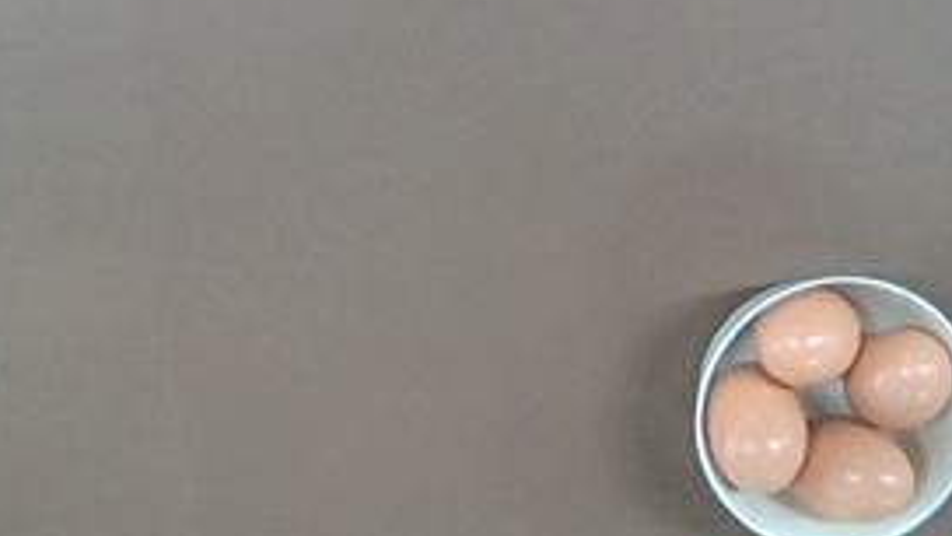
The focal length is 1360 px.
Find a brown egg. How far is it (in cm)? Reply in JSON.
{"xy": [757, 422], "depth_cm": 55.6}
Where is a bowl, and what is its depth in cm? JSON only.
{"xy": [943, 446], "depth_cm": 57.1}
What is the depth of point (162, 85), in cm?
57.7
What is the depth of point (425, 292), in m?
0.591
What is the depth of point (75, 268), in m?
0.588
